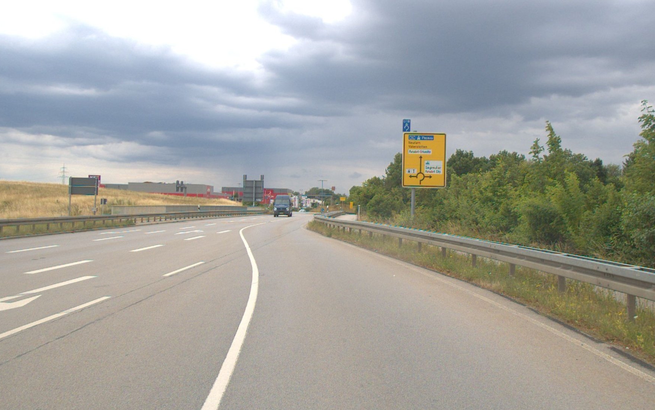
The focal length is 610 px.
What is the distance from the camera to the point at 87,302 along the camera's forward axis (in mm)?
9241

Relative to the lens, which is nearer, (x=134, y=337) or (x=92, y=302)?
(x=134, y=337)

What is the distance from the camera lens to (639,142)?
16.7 m

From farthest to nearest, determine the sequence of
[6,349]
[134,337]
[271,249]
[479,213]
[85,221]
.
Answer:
[85,221], [479,213], [271,249], [134,337], [6,349]

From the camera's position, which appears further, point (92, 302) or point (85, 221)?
point (85, 221)

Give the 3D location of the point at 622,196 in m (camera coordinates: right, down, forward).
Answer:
(8.35, -0.24, 17.24)

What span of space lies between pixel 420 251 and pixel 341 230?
12821mm

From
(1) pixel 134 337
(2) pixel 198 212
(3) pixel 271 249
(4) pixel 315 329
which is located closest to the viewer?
(1) pixel 134 337

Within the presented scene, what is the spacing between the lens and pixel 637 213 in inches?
563

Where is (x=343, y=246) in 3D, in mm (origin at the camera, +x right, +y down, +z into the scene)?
(543, 1367, 20962)

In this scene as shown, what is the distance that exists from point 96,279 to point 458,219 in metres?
19.0

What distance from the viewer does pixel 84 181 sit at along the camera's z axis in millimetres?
36863

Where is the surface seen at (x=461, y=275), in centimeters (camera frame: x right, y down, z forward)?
(283, 141, 1286)

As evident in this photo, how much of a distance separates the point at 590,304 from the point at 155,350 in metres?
5.58

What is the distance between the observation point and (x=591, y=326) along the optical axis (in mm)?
7565

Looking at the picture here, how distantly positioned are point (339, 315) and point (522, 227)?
42.5ft

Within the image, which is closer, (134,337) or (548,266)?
(134,337)

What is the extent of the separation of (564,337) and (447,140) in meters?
26.0

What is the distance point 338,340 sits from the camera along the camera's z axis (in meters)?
6.93

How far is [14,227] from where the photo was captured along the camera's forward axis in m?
26.3

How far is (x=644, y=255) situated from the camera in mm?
13844

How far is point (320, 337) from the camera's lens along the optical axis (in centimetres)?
689

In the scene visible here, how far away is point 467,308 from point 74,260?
11.4 metres
